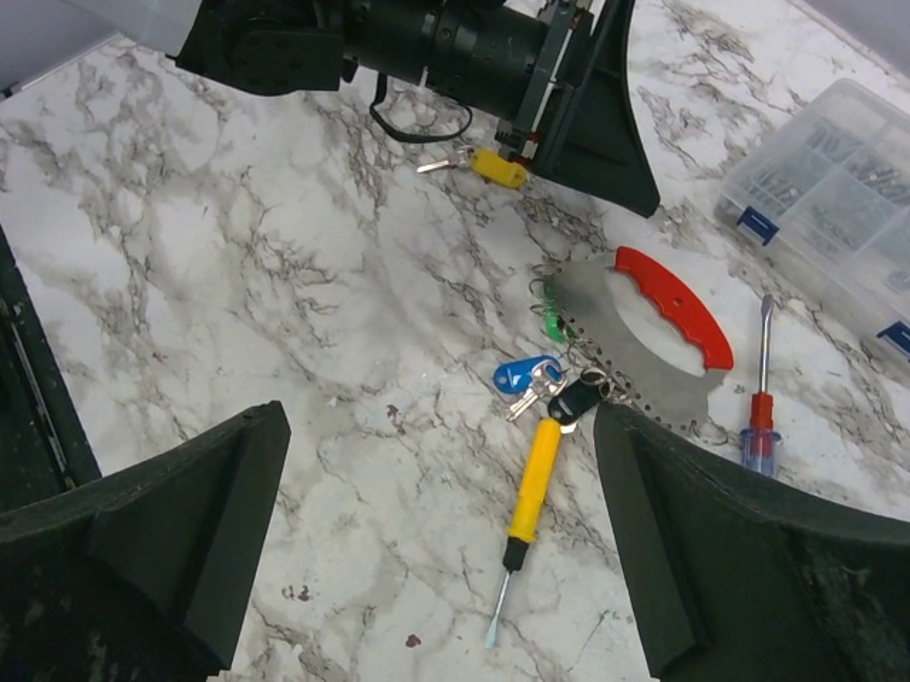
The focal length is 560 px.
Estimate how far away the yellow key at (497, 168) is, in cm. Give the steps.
Actual size ≈ 4.8 cm
Endpoints: (472, 155), (524, 182)
Apparent size = √((524 - 472)² + (182 - 155)²) = 59 px
Distance from the camera = focal length × actual size / apparent size = 560 × 4.8 / 59 = 45.6 cm
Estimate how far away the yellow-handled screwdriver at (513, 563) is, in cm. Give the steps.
Actual size ≈ 14.8 cm
Endpoints: (492, 647), (551, 420)
Apparent size = √((551 - 492)² + (647 - 420)²) = 235 px
Distance from the camera = focal length × actual size / apparent size = 560 × 14.8 / 235 = 35.3 cm
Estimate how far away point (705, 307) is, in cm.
40.8
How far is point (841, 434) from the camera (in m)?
0.368
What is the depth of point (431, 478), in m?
0.388
